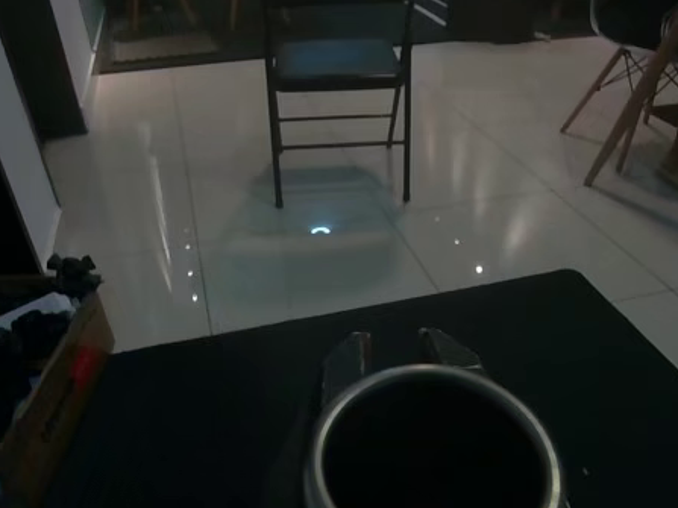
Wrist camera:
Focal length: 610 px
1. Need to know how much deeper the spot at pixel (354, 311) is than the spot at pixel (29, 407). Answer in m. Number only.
0.36
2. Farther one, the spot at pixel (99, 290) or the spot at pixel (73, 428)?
spot at pixel (99, 290)
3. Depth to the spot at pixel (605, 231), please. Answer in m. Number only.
1.50
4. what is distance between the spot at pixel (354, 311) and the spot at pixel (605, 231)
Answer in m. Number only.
0.69
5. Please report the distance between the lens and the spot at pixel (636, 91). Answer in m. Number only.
1.54
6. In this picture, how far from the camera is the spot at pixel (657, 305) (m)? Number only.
1.26
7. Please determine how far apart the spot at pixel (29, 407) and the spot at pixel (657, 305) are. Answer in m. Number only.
1.18
